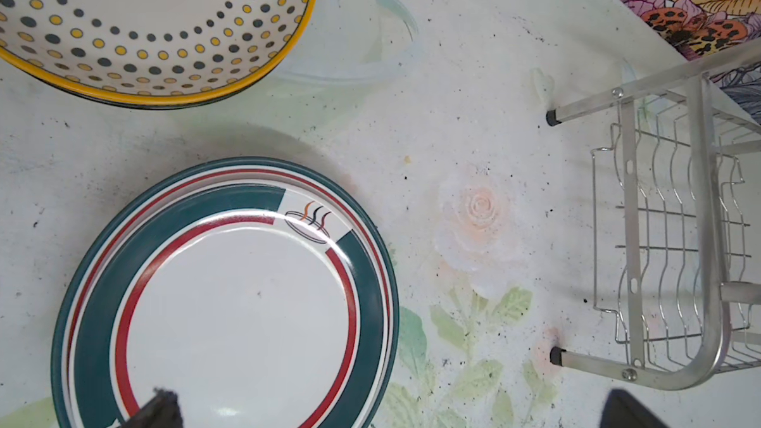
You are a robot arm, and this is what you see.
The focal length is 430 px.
1. Should the camera swing right or left to carry the teal-ringed plate at pixel column 242, row 335 away from the centre of the view?
Right.
2. With sorted(objs, key=lambda o: -o.x), would the teal-ringed plate at pixel column 242, row 335 appear before or after a detection at the image's centre column?
After.
